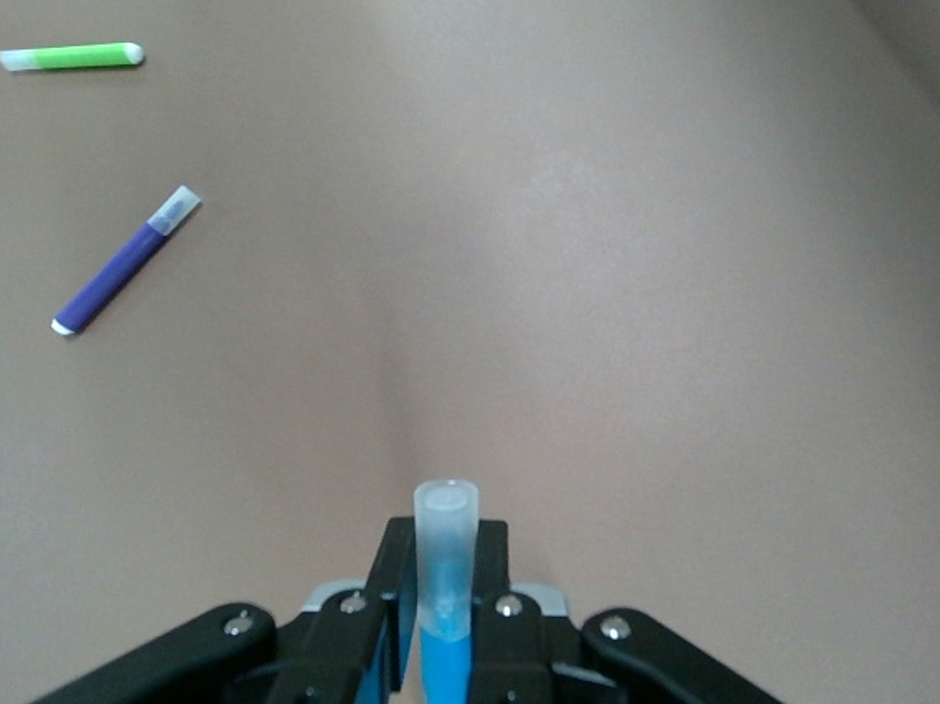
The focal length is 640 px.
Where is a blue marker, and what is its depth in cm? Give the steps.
Position in the image: (150, 236)
Edge pixels: (60, 332), (192, 193)
Size in the image = sqrt((192 - 60)^2 + (332 - 193)^2) = 192 px
True size: about 13.1 cm
Depth = focal length * true size / size in the image = 640 * 13.1 / 192 = 43.7 cm
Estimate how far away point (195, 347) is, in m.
0.416
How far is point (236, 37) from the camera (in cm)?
48.3
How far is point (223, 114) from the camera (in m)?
0.465
